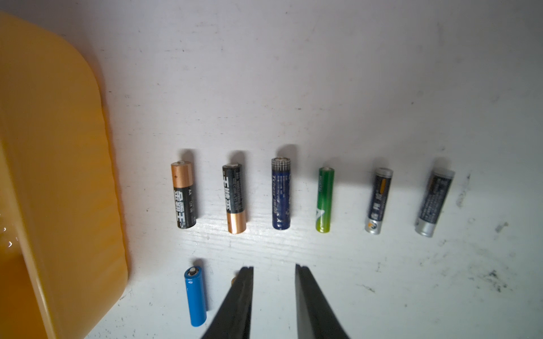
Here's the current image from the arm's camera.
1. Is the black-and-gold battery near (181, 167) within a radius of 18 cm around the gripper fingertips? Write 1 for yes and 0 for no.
1
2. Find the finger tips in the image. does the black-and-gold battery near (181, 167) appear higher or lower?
higher
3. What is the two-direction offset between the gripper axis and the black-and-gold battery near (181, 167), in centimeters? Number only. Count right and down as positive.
[-6.5, -2.7]
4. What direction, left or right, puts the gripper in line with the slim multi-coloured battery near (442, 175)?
right
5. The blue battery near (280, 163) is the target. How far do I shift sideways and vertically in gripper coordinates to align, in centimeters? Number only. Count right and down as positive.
[0.5, -3.5]
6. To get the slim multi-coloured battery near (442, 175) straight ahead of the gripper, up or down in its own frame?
up
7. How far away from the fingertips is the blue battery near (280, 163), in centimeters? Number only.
6.1
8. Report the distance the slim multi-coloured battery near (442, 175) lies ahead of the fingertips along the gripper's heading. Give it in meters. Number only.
0.039
